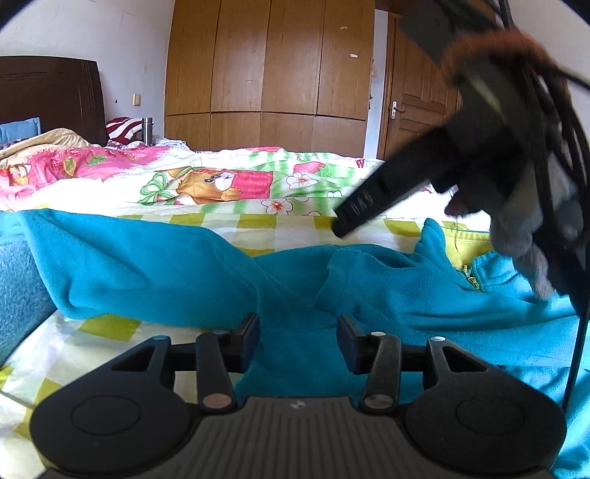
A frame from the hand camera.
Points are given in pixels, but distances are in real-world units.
- what is distance between the point at (434, 304) and the point at (379, 363)
- roughly 16 cm
- delta depth the point at (177, 91) vs the point at (84, 208)?
- roughly 138 cm
- Give the depth of the point at (379, 363) relative to the camera.
- roughly 8 cm
